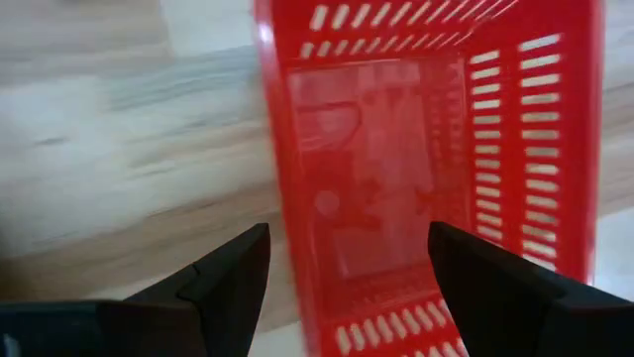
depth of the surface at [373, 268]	16.3 centimetres
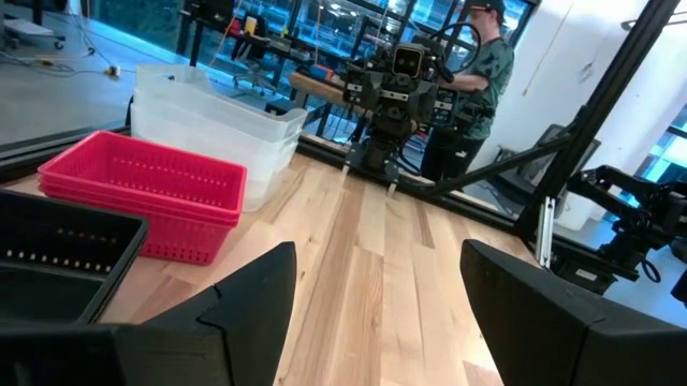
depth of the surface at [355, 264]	44.1 centimetres
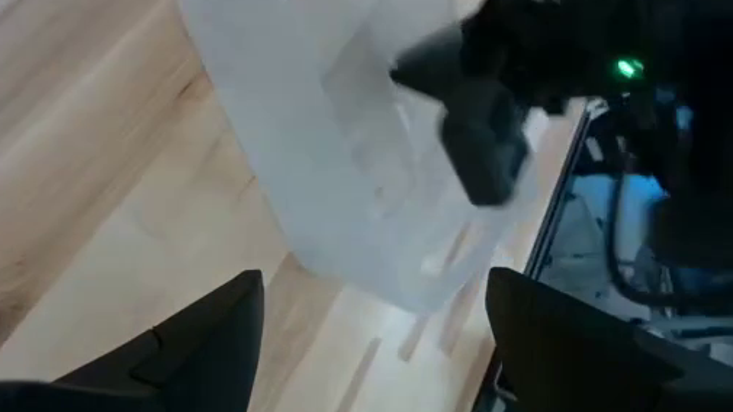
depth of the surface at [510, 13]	21.4 centimetres
